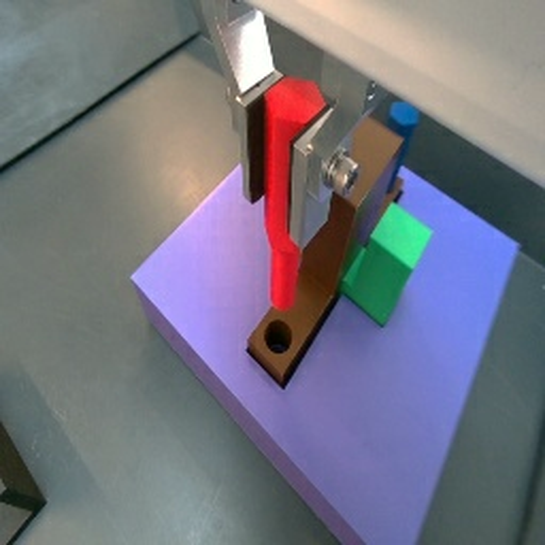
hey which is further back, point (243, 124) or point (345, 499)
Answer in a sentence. Of point (243, 124) and point (345, 499), the one farther from the camera is point (345, 499).
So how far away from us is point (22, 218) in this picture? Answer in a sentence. The distance between the camera and point (22, 218) comes out to 343 millimetres.
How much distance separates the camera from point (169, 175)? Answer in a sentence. The z-distance from the camera to point (169, 175) is 376 millimetres.
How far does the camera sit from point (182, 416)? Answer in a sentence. The camera is separated from point (182, 416) by 265 millimetres.
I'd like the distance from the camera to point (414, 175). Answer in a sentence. Point (414, 175) appears at a camera distance of 314 millimetres.
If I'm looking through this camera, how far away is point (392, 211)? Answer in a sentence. Seen from the camera, point (392, 211) lies at a depth of 219 millimetres.
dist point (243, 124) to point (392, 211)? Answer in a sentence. Point (243, 124) and point (392, 211) sit about 128 millimetres from each other.
